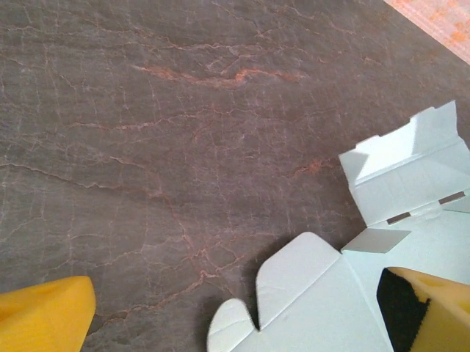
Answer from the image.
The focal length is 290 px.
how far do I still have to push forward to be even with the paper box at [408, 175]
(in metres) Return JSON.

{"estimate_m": 0.154}

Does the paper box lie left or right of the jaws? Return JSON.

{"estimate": "right"}

